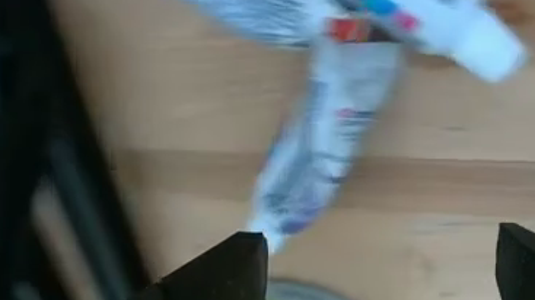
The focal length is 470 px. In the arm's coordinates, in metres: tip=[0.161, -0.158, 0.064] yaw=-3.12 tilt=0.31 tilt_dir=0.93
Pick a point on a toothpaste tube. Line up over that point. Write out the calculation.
Toothpaste tube: at (353, 67)
Spot straight below the gripper: (405, 92)
Gap right in the picture ~ -0.017 m
Gap up in the picture ~ 0.014 m
Picture right, in the arm's axes = (cos(yaw), sin(yaw)) = (cos(-3.12), sin(-3.12)) = (-1.000, -0.022)
Picture up, in the arm's axes = (-sin(yaw), cos(yaw)) = (0.022, -1.000)
Move = gap right * picture right + gap up * picture up = -0.017 * (-1.000, -0.022) + 0.014 * (0.022, -1.000) = (0.017, -0.014) m
Target = tip + move = (0.161, -0.158) + (0.017, -0.014) = (0.178, -0.172) m
Length of the move = sqrt(0.017**2 + (-0.014)**2) = 0.022 m
Lined up already (within 0.02 m)? 0.022 >= 0.02, so no
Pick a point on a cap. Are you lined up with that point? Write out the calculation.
Cap: at (489, 51)
Spot straight below the gripper: (405, 92)
Gap right in the picture ~ 0.025 m
Gap up in the picture ~ 0.023 m
Picture right, in the arm's axes = (cos(yaw), sin(yaw)) = (cos(-3.12), sin(-3.12)) = (-1.000, -0.022)
Picture up, in the arm's axes = (-sin(yaw), cos(yaw)) = (0.022, -1.000)
Move = gap right * picture right + gap up * picture up = 0.025 * (-1.000, -0.022) + 0.023 * (0.022, -1.000) = (-0.024, -0.024) m
Target = tip + move = (0.161, -0.158) + (-0.024, -0.024) = (0.137, -0.182) m
Length of the move = sqrt((-0.024)**2 + (-0.024)**2) = 0.034 m
Lined up (within 0.02 m)? 0.034 >= 0.02, so no
